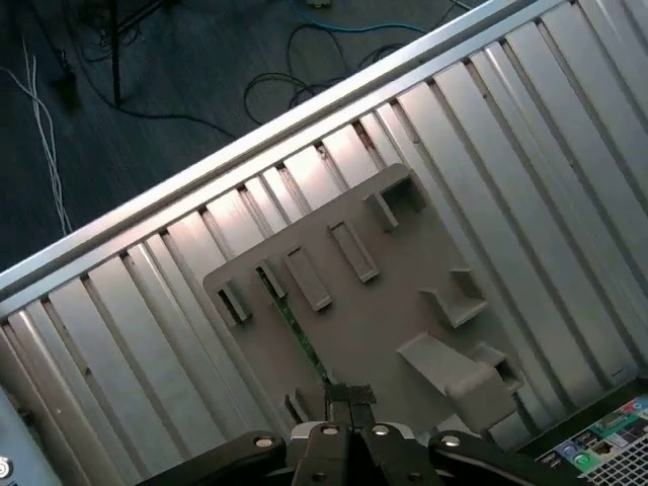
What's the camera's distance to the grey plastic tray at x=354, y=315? Looking through the camera, the grey plastic tray at x=354, y=315 is about 35.1cm away.
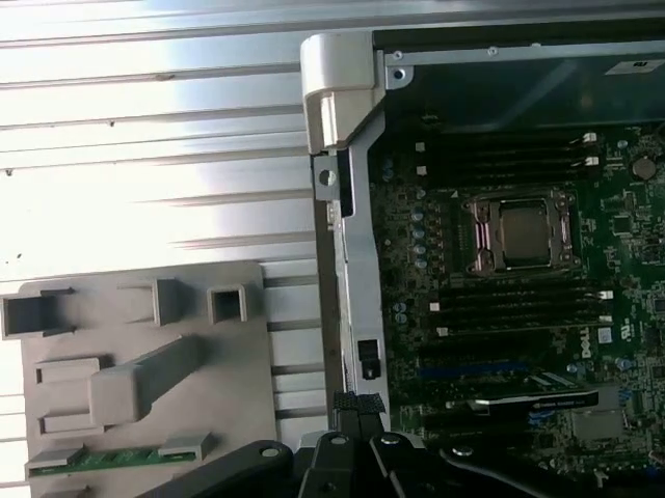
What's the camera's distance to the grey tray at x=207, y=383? Looking through the camera, the grey tray at x=207, y=383 is about 36.3cm away.
